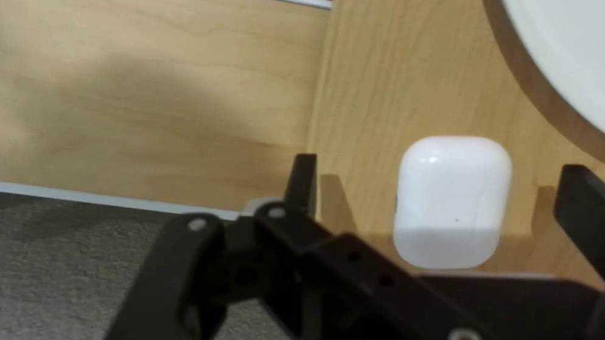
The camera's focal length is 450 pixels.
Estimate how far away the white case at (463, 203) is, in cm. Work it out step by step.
Actual size ~ 4.2 cm
Edges: (396, 197), (505, 208)
Size in pixels = sqrt((505 - 396)**2 + (208 - 197)**2) = 110 px
Depth = focal length * actual size / size in pixels = 450 * 4.2 / 110 = 17.2 cm
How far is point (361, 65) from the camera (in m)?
0.169
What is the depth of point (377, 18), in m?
0.162
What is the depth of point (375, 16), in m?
0.162
